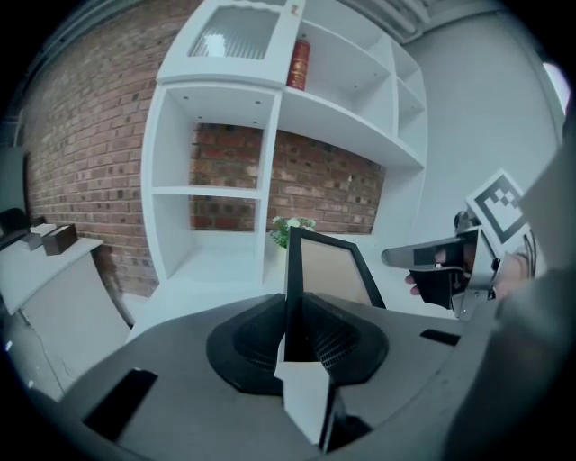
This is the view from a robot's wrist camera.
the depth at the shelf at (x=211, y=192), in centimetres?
25.8 centimetres
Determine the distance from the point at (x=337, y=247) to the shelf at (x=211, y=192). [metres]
0.265 metres
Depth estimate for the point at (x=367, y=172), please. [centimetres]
70.5 centimetres
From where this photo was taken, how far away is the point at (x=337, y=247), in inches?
6.8 inches
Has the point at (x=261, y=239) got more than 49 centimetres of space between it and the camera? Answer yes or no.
no
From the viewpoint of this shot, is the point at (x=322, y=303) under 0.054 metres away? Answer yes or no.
no
